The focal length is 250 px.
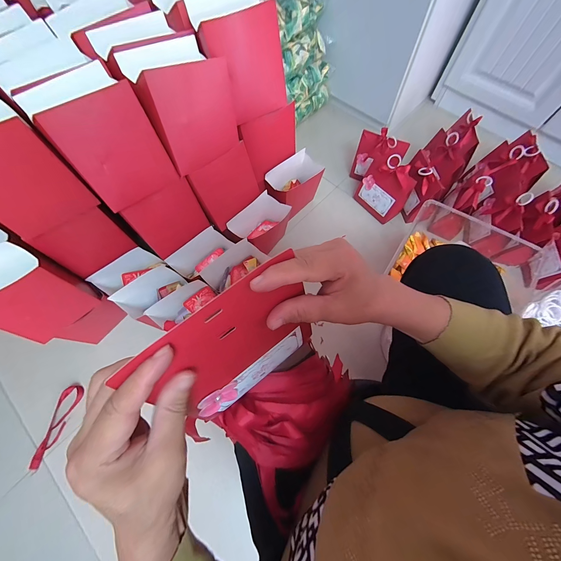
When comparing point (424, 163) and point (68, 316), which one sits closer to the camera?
point (68, 316)

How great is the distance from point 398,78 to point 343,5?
0.939 feet

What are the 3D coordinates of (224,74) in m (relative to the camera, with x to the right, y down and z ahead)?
(-0.107, -0.393, 0.482)

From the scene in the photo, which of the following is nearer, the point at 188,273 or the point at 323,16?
the point at 188,273

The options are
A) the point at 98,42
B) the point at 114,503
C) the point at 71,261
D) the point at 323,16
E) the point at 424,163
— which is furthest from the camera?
the point at 323,16

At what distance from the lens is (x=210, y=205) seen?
24.51 inches

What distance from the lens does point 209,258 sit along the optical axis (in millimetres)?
772

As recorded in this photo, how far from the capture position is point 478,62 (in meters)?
0.884

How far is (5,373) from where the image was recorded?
2.605 feet

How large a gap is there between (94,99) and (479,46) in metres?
1.182

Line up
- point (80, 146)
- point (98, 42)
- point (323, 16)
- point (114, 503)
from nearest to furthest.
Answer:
point (114, 503) → point (80, 146) → point (98, 42) → point (323, 16)

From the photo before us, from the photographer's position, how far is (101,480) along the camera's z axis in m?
0.145

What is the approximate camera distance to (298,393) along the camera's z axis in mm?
335

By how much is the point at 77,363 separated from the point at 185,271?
76.8 cm

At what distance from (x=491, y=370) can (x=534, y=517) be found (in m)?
0.129

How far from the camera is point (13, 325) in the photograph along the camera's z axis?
1.698ft

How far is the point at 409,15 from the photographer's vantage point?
735mm

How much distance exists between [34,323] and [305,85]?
43.17 inches

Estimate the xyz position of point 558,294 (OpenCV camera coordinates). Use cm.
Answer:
(57.9, 3.0, 52.6)

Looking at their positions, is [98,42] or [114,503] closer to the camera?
[114,503]

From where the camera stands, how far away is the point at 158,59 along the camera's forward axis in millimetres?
473

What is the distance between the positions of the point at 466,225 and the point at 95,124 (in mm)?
1006

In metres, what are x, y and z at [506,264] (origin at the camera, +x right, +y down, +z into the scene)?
(0.746, -0.054, 0.835)
